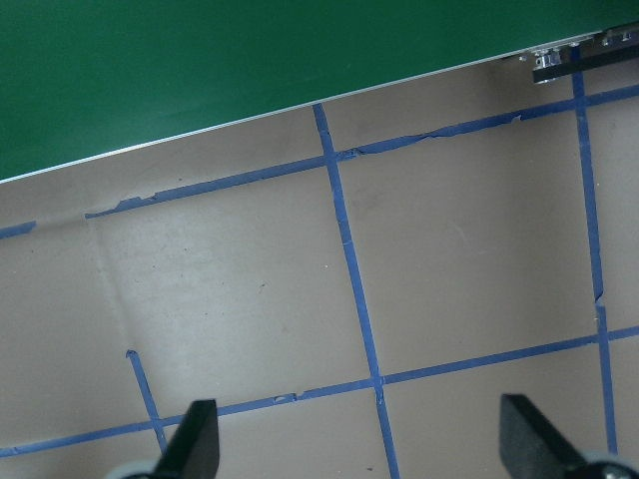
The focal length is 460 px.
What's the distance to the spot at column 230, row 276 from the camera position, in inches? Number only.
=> 19
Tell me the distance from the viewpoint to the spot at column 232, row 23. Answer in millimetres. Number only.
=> 355
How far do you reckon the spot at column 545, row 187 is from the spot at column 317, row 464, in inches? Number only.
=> 15
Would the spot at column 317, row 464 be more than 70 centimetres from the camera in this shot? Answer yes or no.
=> No
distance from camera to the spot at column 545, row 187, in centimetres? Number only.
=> 45
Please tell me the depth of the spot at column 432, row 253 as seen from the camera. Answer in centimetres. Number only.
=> 46
